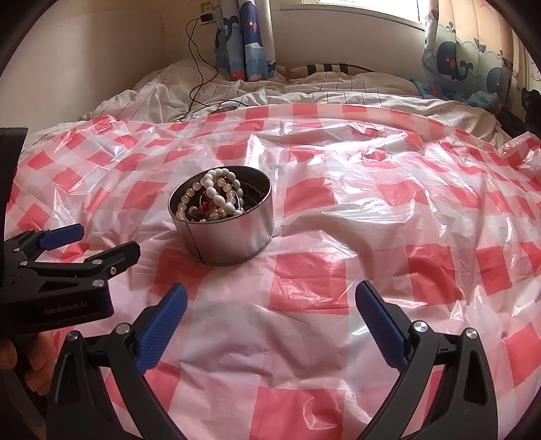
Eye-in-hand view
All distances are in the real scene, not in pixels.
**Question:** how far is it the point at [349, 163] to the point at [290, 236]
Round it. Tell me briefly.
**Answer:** roughly 0.16 m

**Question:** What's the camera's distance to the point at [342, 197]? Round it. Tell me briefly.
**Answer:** I'd estimate 0.21 m.

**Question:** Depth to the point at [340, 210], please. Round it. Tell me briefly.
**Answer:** Looks like 0.19 m.

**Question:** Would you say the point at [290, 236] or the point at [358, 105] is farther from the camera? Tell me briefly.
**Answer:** The point at [358, 105] is further away.

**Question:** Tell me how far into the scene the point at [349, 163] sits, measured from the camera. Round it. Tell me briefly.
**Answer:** 0.28 m from the camera.

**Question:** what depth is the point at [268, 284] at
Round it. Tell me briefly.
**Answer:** Somewhere near 0.15 m.

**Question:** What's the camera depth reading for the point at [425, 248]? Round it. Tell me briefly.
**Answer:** Around 0.14 m.

